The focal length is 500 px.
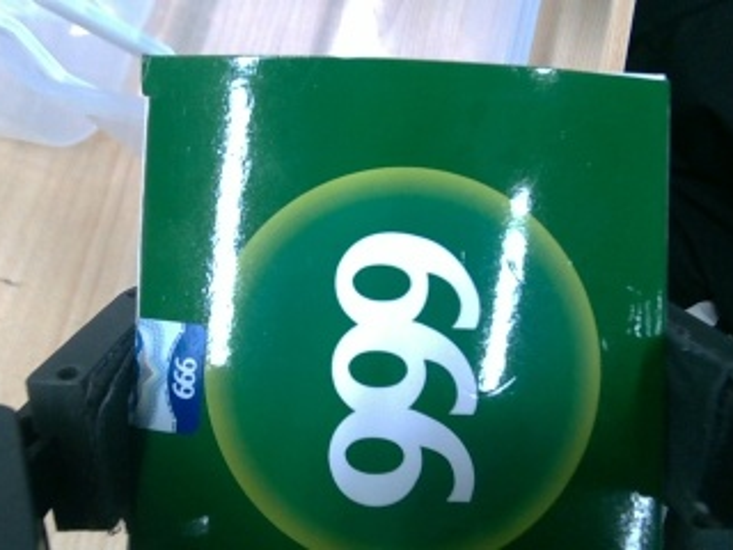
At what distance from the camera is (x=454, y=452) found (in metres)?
0.073

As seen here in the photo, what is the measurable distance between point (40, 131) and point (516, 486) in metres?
0.308

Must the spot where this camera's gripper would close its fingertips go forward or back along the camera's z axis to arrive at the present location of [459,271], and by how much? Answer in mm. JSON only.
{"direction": "back", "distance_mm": 41}

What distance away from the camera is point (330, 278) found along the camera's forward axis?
2.85 inches

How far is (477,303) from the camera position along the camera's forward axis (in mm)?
73

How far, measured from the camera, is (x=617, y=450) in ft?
0.247

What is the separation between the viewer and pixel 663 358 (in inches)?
3.00

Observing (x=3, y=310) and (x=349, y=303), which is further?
(x=3, y=310)

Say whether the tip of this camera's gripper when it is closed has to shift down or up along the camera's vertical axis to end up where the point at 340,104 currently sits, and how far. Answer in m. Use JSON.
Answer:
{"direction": "up", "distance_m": 0.032}

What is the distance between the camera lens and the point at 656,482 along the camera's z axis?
0.076 m

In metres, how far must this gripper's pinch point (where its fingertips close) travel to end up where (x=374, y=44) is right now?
0.215

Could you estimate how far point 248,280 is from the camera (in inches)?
2.84

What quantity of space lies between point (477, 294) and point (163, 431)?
51mm

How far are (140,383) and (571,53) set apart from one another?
11.08 inches

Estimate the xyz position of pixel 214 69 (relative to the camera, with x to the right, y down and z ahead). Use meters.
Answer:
(-0.023, -0.030, 0.072)

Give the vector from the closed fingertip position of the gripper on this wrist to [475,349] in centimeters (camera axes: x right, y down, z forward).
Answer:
(1.5, 0.3, -4.1)

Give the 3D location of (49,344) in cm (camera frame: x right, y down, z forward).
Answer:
(-17.3, 3.8, 25.7)

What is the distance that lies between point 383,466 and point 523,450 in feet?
0.067

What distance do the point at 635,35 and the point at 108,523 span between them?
0.357 meters

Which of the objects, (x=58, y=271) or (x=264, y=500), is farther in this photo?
(x=58, y=271)

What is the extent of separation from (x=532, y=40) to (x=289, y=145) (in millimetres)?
251

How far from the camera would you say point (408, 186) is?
73mm

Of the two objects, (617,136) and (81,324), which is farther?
(81,324)

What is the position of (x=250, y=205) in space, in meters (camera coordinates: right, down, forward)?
(-0.017, -0.010, 0.072)

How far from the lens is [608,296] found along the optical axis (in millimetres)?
75
